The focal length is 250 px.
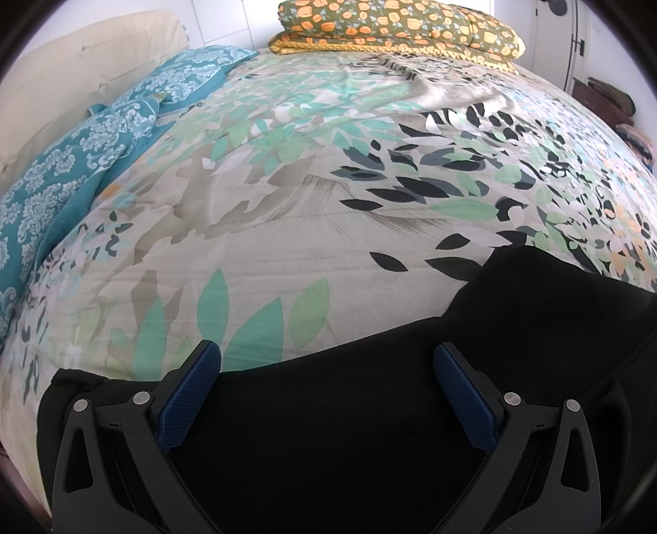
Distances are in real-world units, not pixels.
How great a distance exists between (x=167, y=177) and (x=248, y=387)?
0.280 m

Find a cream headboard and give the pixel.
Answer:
(61,82)

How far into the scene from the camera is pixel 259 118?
0.308m

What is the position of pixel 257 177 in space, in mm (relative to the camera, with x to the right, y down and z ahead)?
(-65, -91, 227)

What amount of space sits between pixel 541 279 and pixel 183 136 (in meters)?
0.483

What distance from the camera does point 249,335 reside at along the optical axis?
5.17 inches

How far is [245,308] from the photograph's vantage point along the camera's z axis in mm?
142

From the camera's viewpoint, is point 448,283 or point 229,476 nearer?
point 229,476

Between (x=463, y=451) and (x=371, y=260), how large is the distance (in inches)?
4.61

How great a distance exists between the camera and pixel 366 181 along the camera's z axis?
0.206 m

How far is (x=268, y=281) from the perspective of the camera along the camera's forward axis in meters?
0.152

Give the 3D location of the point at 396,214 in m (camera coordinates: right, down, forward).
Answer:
(0.052, -0.042, 0.177)

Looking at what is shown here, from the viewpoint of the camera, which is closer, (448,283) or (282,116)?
(448,283)

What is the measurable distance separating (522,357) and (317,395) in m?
0.104

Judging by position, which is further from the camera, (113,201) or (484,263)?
(113,201)

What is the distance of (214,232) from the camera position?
186 mm

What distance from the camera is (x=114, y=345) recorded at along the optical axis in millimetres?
134

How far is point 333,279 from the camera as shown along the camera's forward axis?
147 millimetres

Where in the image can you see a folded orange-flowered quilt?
(393,29)
